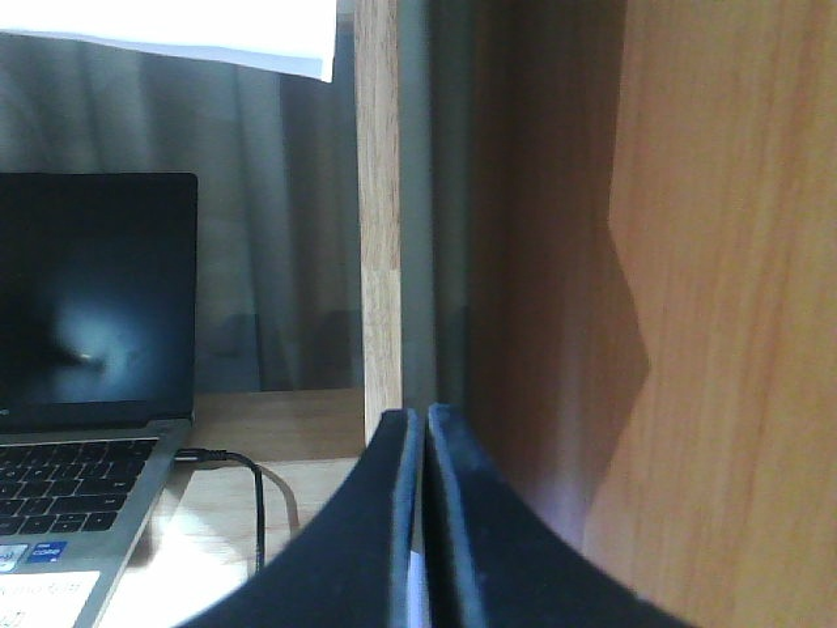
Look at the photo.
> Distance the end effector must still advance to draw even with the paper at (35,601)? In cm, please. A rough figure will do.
17
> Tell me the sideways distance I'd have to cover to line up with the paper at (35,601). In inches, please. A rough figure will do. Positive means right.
-8
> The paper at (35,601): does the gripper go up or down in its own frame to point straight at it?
down
